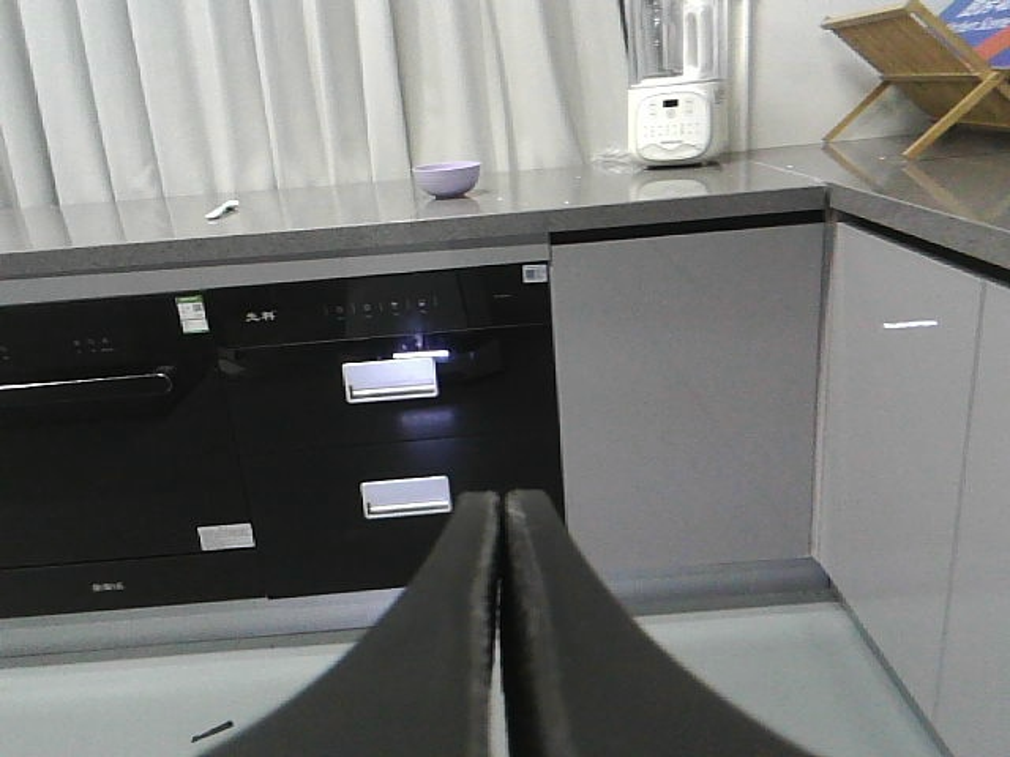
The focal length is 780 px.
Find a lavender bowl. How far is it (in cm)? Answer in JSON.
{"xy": [445, 177], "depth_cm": 146.0}
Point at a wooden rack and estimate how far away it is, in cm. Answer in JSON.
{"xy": [916, 65], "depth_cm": 154.9}
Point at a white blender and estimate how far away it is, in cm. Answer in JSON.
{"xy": [679, 87], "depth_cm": 157.7}
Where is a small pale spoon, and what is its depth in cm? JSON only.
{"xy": [223, 210], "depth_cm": 153.1}
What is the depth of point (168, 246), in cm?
129.9
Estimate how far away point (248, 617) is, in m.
1.554
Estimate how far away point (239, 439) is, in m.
1.421
